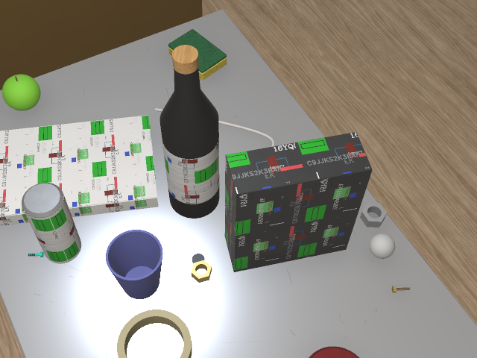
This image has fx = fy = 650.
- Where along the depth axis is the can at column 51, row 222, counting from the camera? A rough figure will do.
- It's about 83cm away.
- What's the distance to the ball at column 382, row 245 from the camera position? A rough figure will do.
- It's roughly 91cm from the lens.
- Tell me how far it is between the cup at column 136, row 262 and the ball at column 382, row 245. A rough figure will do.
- Somewhere around 35cm.
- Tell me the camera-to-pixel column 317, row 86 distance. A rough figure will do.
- It's 200cm away.
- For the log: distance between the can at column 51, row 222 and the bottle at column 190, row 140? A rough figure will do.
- 21cm or so.
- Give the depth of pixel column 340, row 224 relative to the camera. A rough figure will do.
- 87cm.
